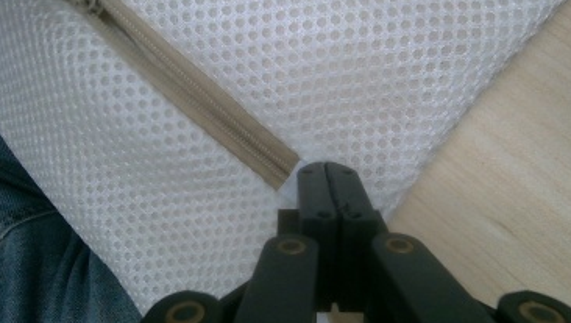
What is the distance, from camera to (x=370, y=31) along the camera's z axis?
4.28 inches

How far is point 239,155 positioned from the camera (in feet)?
0.372

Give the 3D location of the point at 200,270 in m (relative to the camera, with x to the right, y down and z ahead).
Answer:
(-0.027, 0.034, 0.106)

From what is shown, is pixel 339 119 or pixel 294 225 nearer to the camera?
pixel 294 225

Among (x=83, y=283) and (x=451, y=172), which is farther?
(x=83, y=283)

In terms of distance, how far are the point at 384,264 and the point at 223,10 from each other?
0.097 metres

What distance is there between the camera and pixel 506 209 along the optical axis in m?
0.103

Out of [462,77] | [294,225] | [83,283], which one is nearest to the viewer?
[294,225]

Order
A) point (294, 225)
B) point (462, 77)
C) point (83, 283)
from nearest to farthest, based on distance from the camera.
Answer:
1. point (294, 225)
2. point (462, 77)
3. point (83, 283)

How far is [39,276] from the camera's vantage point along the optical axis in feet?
0.656

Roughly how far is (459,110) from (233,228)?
8.2cm

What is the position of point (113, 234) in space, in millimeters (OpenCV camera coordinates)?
(-60, 26, 118)

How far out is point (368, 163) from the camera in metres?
0.109

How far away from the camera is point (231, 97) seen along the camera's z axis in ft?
0.376

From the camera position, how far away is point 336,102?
4.35 inches

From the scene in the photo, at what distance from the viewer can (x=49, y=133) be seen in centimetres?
12.5

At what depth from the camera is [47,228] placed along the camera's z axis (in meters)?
0.217

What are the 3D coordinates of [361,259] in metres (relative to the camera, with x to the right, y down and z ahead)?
(0.016, 0.021, 0.071)

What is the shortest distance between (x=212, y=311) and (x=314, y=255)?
0.021 metres

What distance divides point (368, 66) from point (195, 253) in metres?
0.083

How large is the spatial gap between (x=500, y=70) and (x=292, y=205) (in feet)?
0.252

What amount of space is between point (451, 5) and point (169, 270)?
123 millimetres

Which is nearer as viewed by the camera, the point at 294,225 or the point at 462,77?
the point at 294,225
